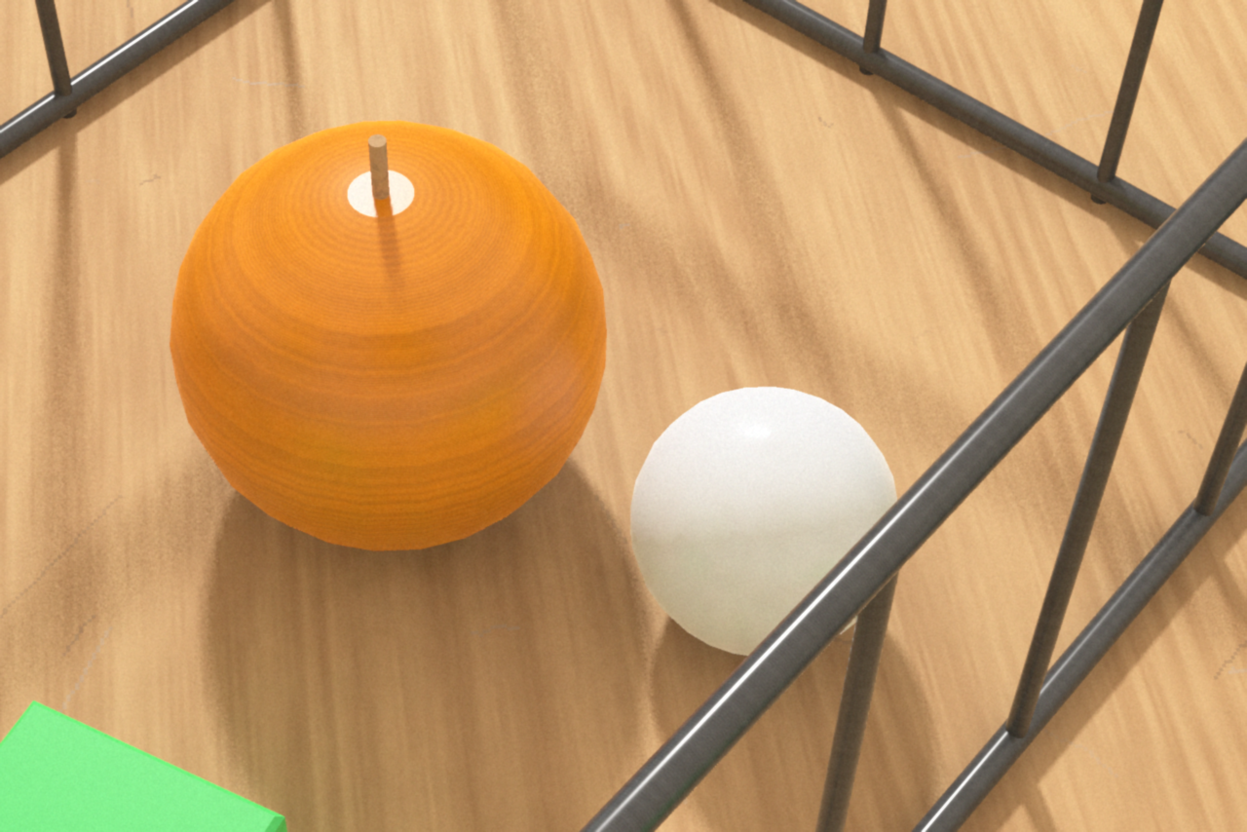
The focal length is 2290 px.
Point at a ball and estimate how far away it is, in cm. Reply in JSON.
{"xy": [752, 510], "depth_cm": 31.9}
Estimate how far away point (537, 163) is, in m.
0.413
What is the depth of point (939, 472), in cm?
23.2
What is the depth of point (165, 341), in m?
0.383
